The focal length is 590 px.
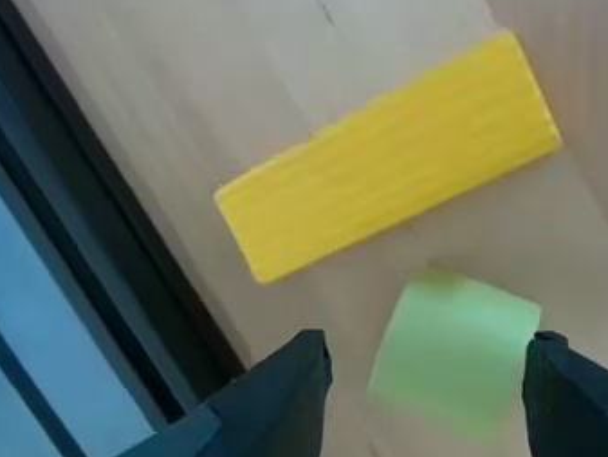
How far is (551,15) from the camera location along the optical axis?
112 mm

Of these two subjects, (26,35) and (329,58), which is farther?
(26,35)

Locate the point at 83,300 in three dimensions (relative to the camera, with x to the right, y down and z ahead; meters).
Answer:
(-0.056, 0.019, 0.156)

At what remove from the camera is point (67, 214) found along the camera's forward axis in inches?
6.12

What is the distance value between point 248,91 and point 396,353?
7.1 cm

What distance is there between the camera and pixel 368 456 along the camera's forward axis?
0.154 m

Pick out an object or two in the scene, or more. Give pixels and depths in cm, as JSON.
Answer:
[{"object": "light green block", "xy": [451, 358], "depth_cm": 12.8}, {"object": "yellow block", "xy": [390, 179], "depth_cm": 12.2}]

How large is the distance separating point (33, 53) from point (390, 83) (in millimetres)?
96

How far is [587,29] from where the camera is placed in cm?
11.0

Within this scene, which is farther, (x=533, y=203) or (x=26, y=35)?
(x=26, y=35)

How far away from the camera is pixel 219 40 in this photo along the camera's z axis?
143mm

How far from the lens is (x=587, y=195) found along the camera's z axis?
11.6cm

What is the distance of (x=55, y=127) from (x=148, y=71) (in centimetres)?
3.0

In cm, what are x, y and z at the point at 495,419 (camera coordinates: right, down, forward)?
(4.5, 4.5, 13.2)

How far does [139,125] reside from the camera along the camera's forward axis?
158mm

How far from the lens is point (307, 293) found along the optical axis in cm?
14.9

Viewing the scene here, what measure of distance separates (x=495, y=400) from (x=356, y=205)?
55 mm

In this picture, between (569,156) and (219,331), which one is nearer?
(569,156)
